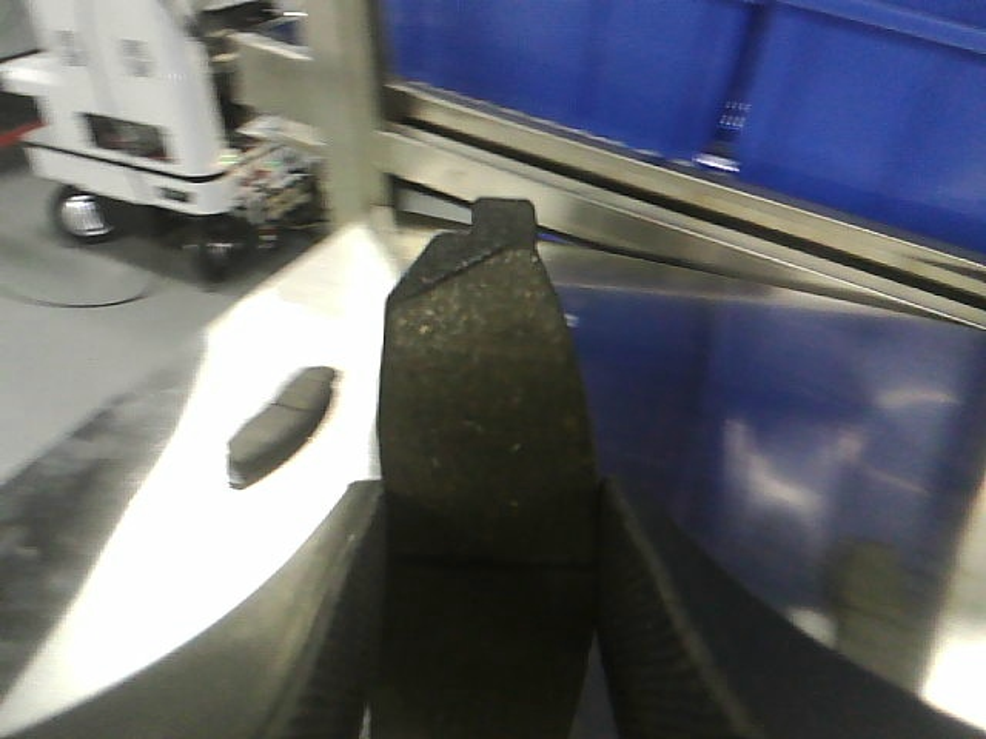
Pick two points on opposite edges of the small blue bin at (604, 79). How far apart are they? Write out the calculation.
Physical size ≈ 32.9 cm
Endpoints: (412, 79), (732, 79)
Apparent size = 732 - 412 = 320 px
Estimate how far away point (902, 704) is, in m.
0.062
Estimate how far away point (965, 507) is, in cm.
40.5
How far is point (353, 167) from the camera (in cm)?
75.4
